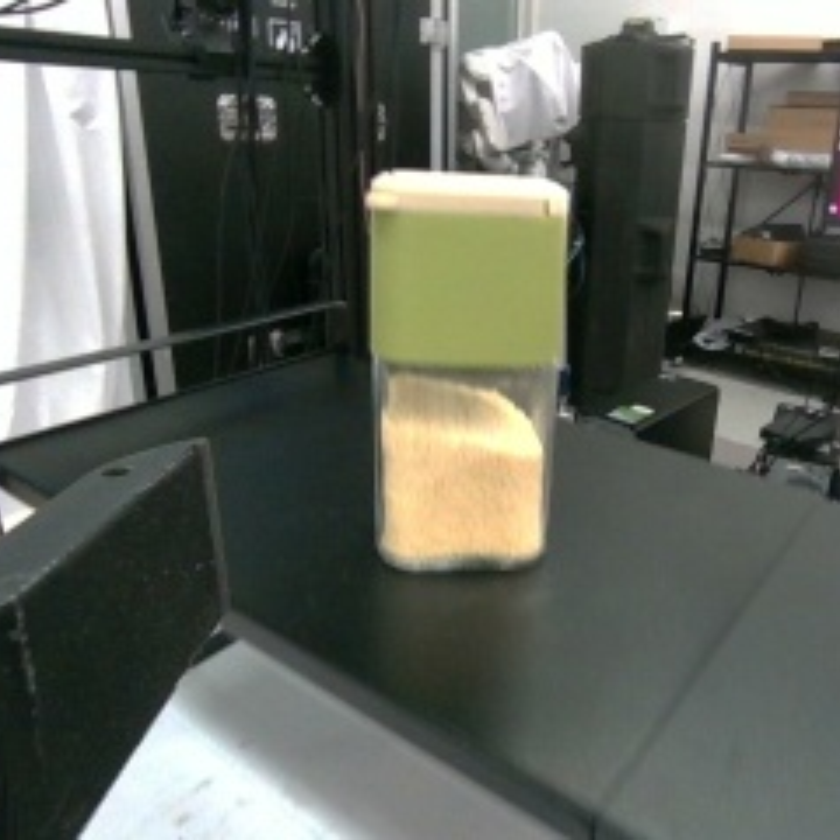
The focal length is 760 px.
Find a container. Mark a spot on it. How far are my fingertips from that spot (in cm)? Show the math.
Where the fingertips would meet: pixel (581, 462), depth ≈ 11.2 cm
Container: pixel (467, 229), depth ≈ 21.7 cm
Ahead = object depth − fingertip depth = 21.7 − 11.2 = 10.5 cm
Right of the fingertips ≈ -2.4 cm
Down from the fingertips ≈ -6.0 cm
Distance = √(ahead² + right² + down²) = √(10.5² + (-2.4)² + (-6.0)²) = 12.3 cm
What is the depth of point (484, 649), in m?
0.22
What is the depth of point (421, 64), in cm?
231.3
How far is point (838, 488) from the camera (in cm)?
160.2
